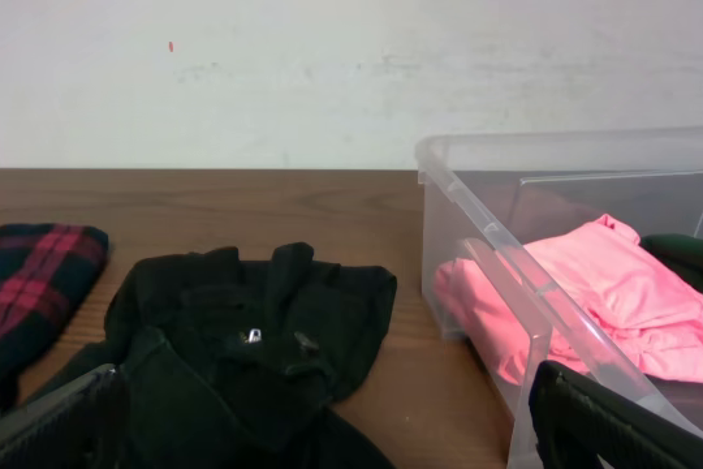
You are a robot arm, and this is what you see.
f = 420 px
fingertips—the pink garment @ 667,325 distance?
=> 283 mm
